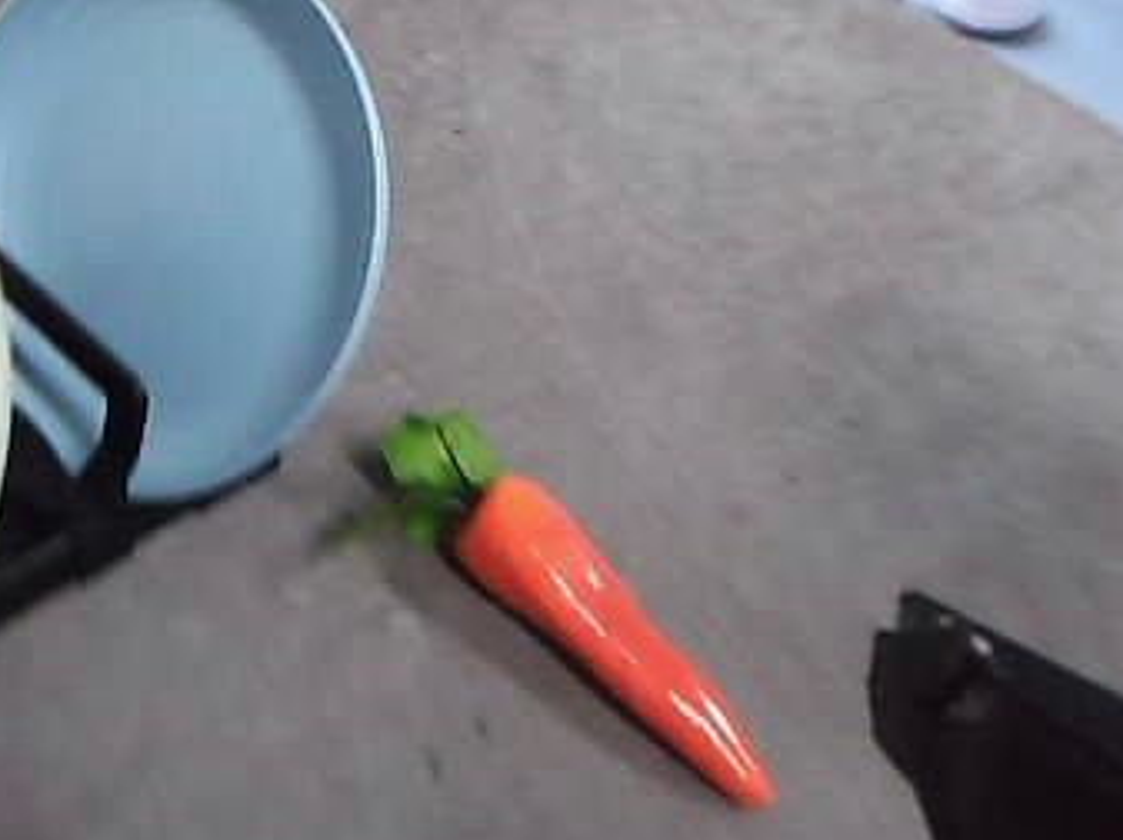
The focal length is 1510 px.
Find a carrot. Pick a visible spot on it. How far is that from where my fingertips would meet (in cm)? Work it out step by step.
Where the fingertips would meet: at (376, 651), depth ≈ 13.3 cm
Carrot: at (511, 535), depth ≈ 54.8 cm
Forward = object depth - fingertip depth = 54.8 - 13.3 = 41.5 cm
Right of the fingertips ≈ 4.9 cm
Down from the fingertips ≈ 4.2 cm
Distance = sqrt(forward^2 + right^2 + down^2) = sqrt(41.5^2 + 4.9^2 + 4.2^2) = 42.0 cm
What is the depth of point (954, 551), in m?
0.631
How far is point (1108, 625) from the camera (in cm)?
61.6
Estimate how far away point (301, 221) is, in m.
0.521
